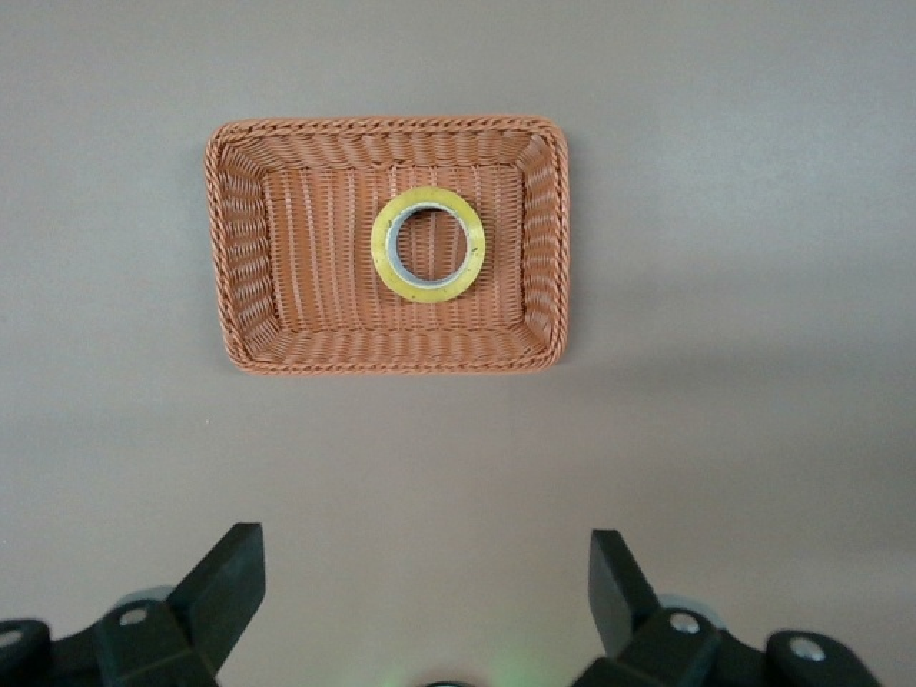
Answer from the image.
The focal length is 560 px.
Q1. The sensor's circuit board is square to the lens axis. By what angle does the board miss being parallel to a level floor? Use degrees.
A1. Approximately 10 degrees

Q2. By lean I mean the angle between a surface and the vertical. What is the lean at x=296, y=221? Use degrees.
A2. Approximately 89 degrees

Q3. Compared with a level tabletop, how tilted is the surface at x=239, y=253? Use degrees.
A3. Approximately 69 degrees

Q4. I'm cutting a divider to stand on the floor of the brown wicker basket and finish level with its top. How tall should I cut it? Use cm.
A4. Approximately 6 centimeters

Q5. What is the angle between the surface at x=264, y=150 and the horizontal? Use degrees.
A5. Approximately 64 degrees

